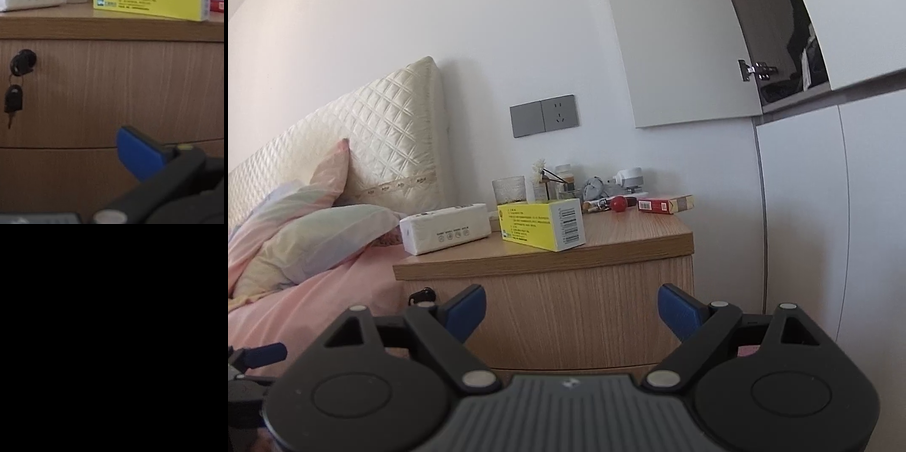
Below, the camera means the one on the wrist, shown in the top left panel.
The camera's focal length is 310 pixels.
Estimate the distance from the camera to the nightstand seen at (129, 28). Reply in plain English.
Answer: Its depth is about 343 millimeters.
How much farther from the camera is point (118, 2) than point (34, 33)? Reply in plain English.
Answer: 75 millimeters.
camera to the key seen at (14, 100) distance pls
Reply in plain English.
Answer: About 325 millimeters.
